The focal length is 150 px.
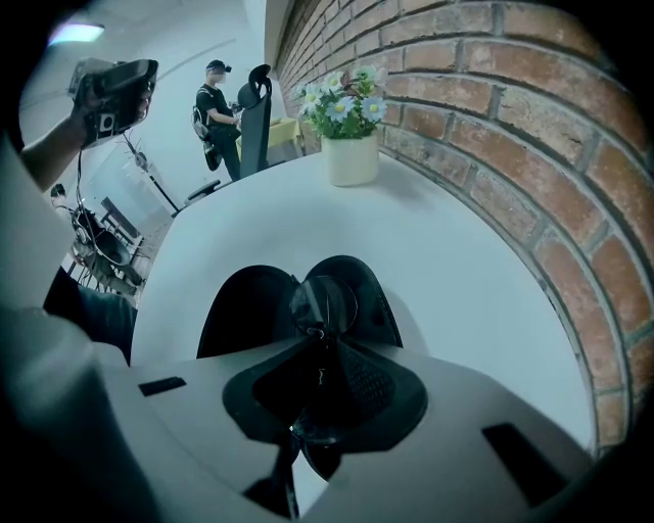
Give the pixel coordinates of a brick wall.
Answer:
(489,112)

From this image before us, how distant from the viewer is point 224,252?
207mm

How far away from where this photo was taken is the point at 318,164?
1.100 ft

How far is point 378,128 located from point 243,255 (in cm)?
43.1

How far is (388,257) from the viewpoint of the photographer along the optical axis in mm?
165

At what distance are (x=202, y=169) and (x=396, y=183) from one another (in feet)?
9.048

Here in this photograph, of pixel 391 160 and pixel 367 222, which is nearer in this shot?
pixel 367 222

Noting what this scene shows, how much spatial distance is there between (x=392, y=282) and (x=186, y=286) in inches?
10.93

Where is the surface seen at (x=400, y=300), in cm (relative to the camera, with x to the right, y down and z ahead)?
(6.8, 3.8, 13.7)

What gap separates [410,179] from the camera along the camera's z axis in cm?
25.3

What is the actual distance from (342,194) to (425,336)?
0.753ft

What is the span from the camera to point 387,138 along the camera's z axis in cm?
30.6

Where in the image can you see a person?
(216, 112)

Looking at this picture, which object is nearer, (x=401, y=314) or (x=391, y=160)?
(x=401, y=314)

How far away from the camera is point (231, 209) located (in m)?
0.276

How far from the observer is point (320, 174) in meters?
0.303

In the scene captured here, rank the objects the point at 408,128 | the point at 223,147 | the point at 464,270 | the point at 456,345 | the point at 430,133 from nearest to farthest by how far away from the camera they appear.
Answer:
the point at 456,345
the point at 464,270
the point at 430,133
the point at 408,128
the point at 223,147

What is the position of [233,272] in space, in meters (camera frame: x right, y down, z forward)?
(-0.124, 0.015, 0.183)

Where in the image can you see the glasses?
[322,303]

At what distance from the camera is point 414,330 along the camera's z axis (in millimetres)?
119
